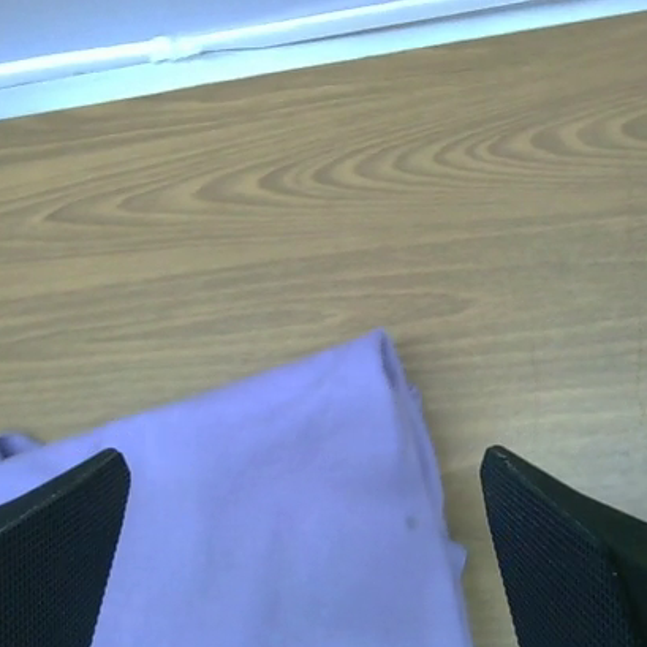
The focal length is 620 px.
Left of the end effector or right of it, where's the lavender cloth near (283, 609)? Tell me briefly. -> Going by the photo, left.
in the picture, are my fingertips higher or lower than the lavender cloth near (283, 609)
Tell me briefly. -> The fingertips are higher in the picture.
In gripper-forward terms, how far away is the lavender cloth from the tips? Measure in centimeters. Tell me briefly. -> Estimated 2.1 centimetres.
